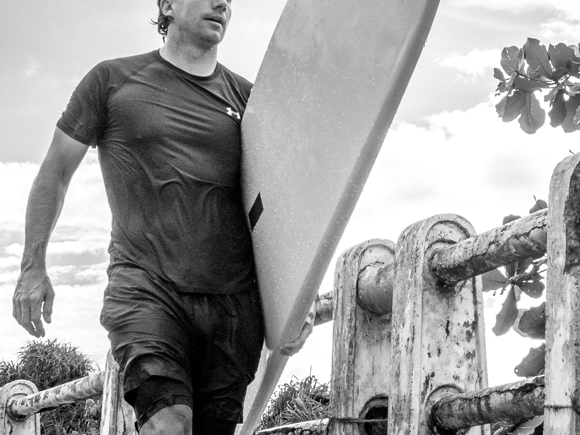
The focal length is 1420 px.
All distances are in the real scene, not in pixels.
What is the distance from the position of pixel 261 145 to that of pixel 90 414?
25667 millimetres

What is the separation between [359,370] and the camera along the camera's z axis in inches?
200

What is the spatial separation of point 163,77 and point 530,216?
120cm

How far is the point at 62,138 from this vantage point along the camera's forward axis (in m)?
4.43

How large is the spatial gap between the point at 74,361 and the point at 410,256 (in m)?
33.5

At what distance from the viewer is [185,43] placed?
457cm

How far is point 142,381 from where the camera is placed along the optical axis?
4.00 m

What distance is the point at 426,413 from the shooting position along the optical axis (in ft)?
14.9

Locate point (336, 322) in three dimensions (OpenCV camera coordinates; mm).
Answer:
(172, 384, 5237)

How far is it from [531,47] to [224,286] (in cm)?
211

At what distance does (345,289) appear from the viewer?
17.3 ft

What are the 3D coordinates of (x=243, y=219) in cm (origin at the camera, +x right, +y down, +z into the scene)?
(-14, 1, 436)

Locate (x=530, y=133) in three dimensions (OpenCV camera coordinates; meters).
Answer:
(1.01, -0.36, 5.93)

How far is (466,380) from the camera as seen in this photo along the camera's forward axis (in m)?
4.61

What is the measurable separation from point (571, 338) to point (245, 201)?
3.79 ft

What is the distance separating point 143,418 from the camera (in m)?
4.04

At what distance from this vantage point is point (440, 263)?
15.1 ft
